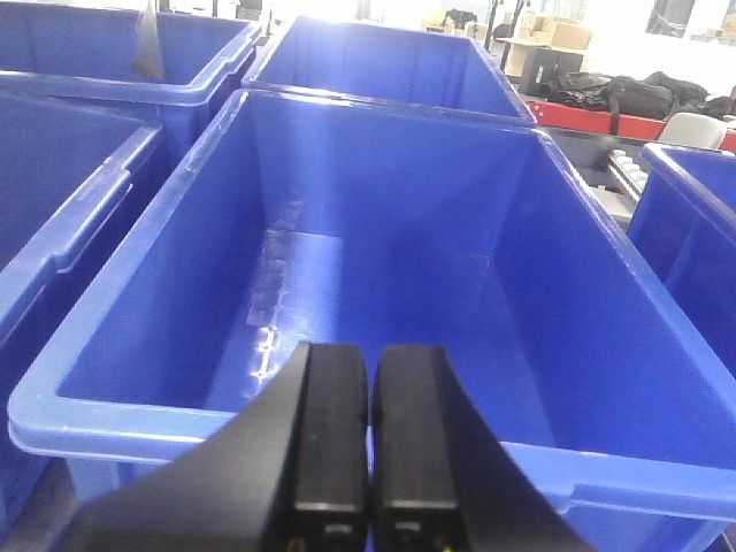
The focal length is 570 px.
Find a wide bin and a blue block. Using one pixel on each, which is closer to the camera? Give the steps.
Wide bin: at (317, 219), depth ≈ 67.9 cm
Blue block: at (357, 62), depth ≈ 101.0 cm
Comparison: 67.9 < 101.0
Closer to the camera: wide bin
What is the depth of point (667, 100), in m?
2.438
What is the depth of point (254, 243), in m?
0.649
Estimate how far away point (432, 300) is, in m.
0.610
